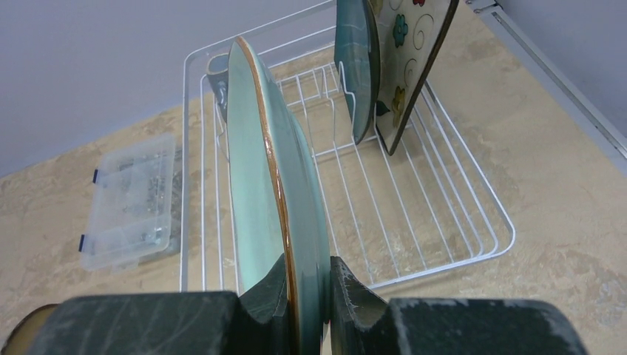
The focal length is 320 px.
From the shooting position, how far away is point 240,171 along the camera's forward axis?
0.726 ft

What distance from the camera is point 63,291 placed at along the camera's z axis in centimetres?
48.6

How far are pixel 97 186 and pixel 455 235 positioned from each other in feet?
1.767

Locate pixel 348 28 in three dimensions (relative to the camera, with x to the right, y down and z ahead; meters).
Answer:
(0.037, -0.193, 0.402)

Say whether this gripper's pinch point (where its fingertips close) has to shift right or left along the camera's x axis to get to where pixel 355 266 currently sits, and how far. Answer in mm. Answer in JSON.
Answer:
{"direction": "right", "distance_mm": 46}

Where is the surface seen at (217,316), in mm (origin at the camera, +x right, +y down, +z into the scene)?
(-10, 14, 33)

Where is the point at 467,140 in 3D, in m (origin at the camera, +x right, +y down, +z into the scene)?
(0.201, -0.056, 0.433)

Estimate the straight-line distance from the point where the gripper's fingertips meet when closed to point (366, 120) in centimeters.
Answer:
26.2

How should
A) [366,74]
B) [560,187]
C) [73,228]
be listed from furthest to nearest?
[73,228]
[560,187]
[366,74]

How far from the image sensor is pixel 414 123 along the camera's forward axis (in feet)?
1.515

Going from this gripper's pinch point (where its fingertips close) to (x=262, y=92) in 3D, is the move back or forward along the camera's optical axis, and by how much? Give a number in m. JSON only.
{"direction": "back", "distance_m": 0.036}

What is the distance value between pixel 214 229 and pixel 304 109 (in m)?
0.234

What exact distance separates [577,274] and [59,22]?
74.3 cm

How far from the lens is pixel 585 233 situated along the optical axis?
346 mm

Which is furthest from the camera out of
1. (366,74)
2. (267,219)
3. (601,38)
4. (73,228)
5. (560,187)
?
(73,228)

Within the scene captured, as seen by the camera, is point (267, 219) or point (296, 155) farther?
point (267, 219)

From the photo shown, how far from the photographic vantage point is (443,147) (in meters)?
0.435

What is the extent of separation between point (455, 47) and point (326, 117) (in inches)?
9.37

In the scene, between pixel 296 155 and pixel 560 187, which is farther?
pixel 560 187

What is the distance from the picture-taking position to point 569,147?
15.48 inches

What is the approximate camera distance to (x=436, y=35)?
27.9cm

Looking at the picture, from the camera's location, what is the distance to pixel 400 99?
1.257 ft

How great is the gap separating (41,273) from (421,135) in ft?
2.083

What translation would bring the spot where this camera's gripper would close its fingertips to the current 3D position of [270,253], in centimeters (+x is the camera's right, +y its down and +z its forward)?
(-2.7, 0.8, 4.8)

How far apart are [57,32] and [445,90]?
59.0cm

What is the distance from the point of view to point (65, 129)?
620 mm

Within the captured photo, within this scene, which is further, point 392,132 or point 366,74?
point 392,132
